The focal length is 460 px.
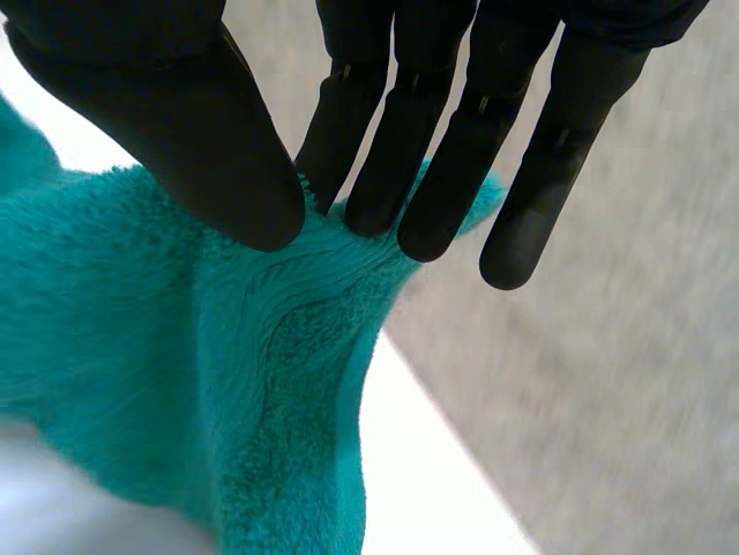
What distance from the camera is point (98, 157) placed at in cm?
43.0

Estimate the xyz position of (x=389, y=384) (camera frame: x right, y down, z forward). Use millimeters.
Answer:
(30, 136, 561)

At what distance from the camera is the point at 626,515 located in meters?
0.527

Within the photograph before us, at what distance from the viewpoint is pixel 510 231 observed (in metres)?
0.117

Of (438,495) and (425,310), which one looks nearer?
(438,495)

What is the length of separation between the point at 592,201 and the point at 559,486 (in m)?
0.350

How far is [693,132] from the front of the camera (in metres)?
0.471

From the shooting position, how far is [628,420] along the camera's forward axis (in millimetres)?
520

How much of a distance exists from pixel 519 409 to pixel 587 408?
8.0 centimetres

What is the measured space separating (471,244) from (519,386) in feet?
0.627

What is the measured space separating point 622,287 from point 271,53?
2.048 feet

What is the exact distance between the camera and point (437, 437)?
0.567m

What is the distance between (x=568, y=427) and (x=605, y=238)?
9.12 inches

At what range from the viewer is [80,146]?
0.423 meters

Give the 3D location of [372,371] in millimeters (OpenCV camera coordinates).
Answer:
(8, 118, 549)

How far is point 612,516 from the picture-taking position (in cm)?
53.4

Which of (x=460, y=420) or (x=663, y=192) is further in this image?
(x=460, y=420)

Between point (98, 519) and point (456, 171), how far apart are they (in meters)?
0.241

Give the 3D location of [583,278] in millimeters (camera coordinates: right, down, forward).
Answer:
(258, 5, 536)

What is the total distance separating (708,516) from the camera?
48.8 cm
